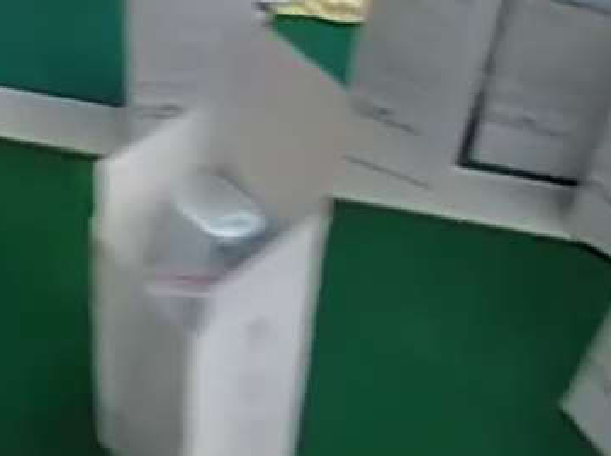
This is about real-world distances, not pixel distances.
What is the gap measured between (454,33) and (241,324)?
0.255 meters

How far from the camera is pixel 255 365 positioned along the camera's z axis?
20.63 inches

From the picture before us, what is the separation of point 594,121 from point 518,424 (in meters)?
0.198

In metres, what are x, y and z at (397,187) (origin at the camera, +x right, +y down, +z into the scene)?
(0.059, -0.026, 0.762)

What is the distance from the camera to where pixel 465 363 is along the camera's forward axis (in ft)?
2.529

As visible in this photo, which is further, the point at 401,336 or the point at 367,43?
the point at 401,336

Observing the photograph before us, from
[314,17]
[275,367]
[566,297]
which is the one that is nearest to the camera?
[275,367]

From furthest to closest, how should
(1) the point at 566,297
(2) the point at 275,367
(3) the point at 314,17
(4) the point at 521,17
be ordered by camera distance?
(3) the point at 314,17 > (1) the point at 566,297 > (4) the point at 521,17 > (2) the point at 275,367

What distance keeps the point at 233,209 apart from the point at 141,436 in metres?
0.122

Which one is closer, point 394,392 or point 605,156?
point 605,156

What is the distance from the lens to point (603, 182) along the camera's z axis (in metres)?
0.693

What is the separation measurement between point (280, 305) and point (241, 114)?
19.9 cm

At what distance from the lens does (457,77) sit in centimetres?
70.5

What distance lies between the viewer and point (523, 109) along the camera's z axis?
2.345 ft

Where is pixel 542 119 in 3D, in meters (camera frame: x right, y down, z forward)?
(0.140, -0.065, 0.712)

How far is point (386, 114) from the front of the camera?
0.725 metres

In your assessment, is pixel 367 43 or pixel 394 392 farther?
pixel 394 392

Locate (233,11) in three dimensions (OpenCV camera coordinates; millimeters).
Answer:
(-40, -121, 653)

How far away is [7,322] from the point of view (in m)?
0.819

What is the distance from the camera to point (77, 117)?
77.0 cm

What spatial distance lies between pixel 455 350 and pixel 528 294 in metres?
0.061

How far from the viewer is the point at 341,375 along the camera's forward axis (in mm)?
802

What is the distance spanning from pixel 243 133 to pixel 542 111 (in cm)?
17.8
